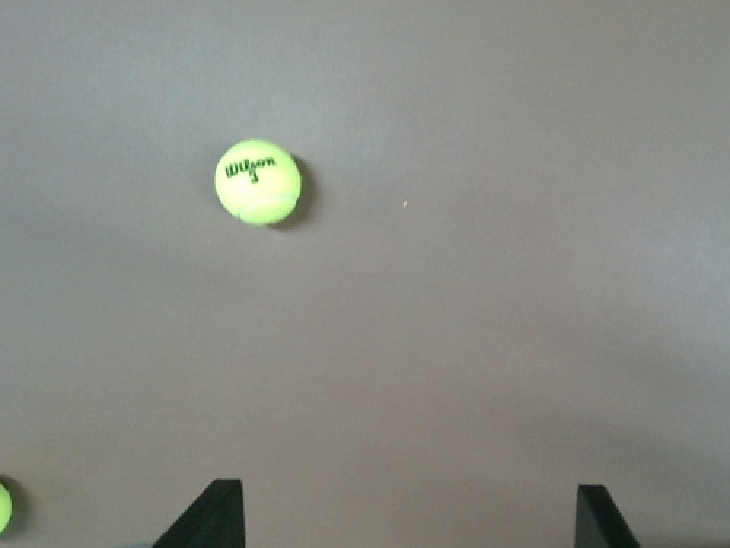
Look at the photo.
**Width of the tennis ball seen at x=258, y=182 greater than 11 centimetres?**
no

